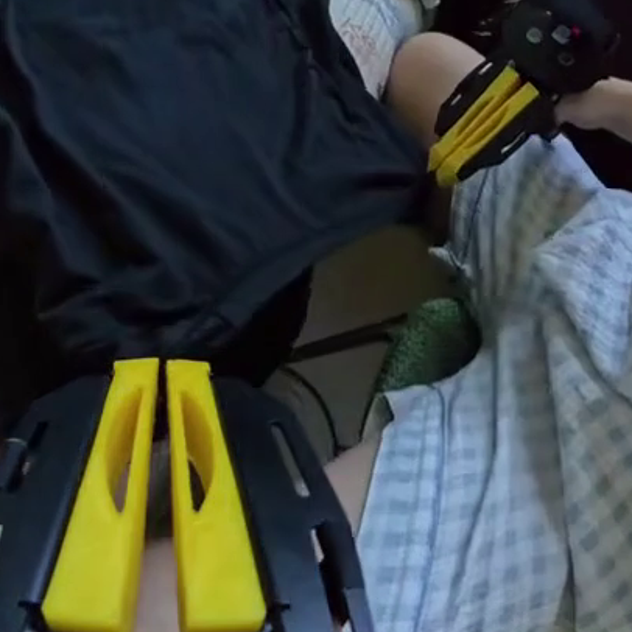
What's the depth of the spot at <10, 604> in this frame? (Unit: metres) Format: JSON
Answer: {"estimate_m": 0.045}
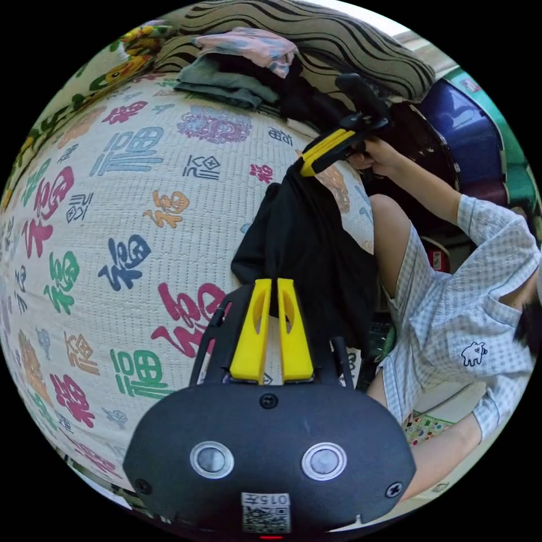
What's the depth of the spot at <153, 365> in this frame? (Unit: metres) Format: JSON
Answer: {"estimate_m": 0.161}
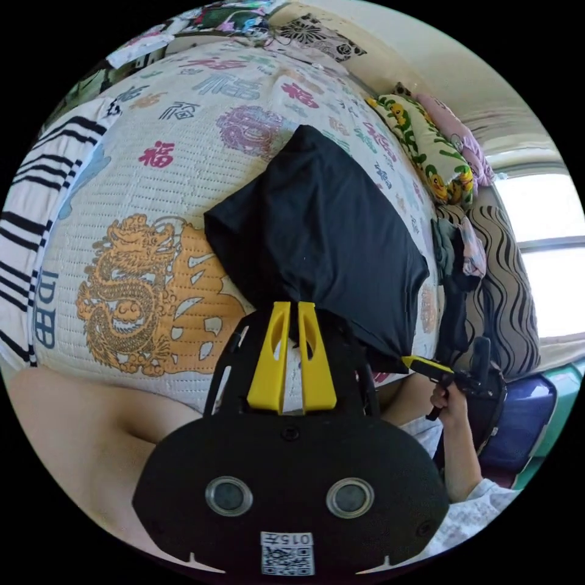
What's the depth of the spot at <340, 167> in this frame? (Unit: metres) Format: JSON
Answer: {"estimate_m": 0.229}
